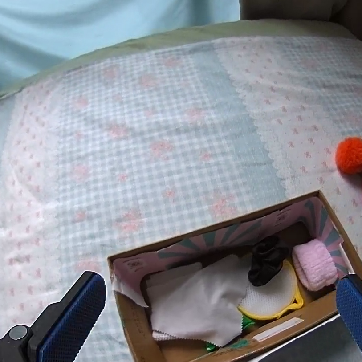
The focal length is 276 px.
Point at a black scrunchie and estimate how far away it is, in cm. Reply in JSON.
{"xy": [266, 265], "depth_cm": 38.0}
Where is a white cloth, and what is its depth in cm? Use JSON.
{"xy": [200, 306], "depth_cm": 36.2}
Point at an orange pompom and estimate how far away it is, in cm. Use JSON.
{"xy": [353, 153], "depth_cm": 47.5}
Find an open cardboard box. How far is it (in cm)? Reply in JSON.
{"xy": [159, 359], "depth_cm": 33.0}
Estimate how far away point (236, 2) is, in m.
0.862
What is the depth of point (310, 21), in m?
0.790
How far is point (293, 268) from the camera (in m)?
0.427
